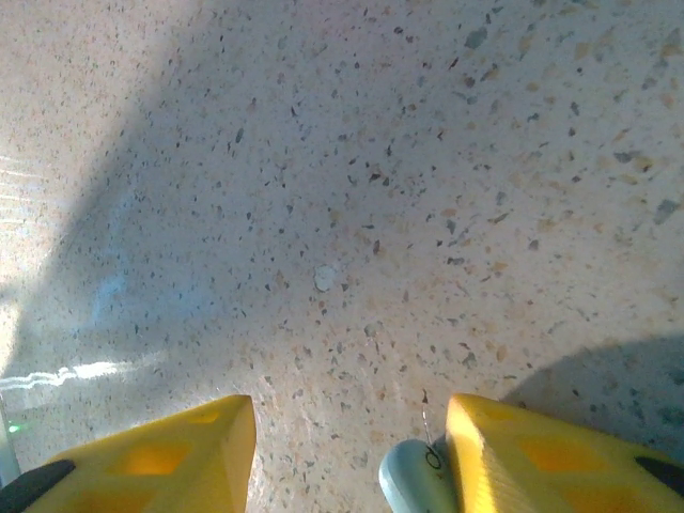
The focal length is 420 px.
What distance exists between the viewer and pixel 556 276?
84 millimetres

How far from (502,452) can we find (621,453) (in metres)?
0.018

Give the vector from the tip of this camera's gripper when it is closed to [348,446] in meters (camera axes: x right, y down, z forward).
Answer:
(0.000, 0.016, 0.022)

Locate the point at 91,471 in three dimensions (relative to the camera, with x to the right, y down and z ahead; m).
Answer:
(-0.037, 0.031, 0.061)

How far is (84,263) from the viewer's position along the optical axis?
0.232m

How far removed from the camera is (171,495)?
55mm

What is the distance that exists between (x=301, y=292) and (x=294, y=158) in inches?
1.64

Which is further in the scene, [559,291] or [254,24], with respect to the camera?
[254,24]

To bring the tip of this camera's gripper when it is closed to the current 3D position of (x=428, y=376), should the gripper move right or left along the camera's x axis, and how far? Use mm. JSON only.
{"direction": "right", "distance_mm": 19}

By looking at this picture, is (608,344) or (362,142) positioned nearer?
(608,344)

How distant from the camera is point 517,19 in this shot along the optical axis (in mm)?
90

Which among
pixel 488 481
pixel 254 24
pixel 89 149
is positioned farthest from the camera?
pixel 89 149

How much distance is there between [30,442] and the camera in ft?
0.921

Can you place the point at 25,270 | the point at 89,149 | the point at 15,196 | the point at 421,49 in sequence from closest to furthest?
the point at 421,49 → the point at 89,149 → the point at 25,270 → the point at 15,196

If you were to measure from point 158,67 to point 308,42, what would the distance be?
0.094m

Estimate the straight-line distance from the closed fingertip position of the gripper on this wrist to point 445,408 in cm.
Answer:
2.3

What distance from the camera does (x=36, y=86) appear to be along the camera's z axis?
293mm

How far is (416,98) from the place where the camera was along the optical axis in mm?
105

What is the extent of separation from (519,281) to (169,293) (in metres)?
0.140

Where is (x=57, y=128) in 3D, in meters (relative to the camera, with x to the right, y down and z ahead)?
(-0.183, -0.085, 0.265)

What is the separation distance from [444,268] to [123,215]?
0.169 meters

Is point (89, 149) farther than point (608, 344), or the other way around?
point (89, 149)

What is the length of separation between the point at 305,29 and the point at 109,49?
0.148m

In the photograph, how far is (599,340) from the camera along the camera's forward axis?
0.259 feet

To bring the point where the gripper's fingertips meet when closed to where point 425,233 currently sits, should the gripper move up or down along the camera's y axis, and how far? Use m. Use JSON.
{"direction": "up", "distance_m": 0.041}

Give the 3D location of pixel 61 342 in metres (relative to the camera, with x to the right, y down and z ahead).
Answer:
(-0.171, 0.050, 0.251)

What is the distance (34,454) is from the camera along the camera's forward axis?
0.274 metres
